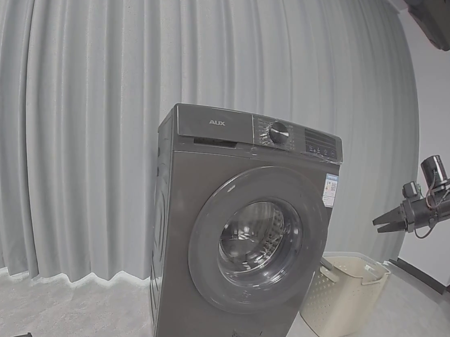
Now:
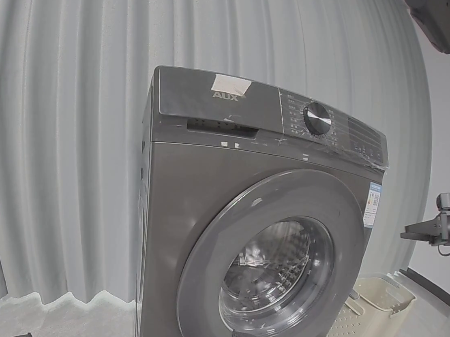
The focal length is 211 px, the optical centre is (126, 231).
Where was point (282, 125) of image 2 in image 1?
[253, 139]
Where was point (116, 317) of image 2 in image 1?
[134, 291]
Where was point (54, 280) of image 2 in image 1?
[80, 261]
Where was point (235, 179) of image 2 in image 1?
[223, 173]
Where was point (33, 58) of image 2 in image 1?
[67, 75]
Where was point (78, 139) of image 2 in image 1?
[105, 144]
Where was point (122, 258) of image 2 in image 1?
[139, 241]
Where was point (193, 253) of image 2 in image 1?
[198, 218]
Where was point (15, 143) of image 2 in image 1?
[51, 145]
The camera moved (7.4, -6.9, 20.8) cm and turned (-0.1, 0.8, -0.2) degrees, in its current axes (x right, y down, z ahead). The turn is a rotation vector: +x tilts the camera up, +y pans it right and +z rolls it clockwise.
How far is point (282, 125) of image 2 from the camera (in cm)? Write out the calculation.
Match in image 1: (253, 139)
Lens distortion: too large to triangulate
Depth ≈ 27.8 cm
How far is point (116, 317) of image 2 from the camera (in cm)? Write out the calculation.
Match in image 1: (134, 291)
Lens distortion: too large to triangulate
Depth ≈ 93.8 cm
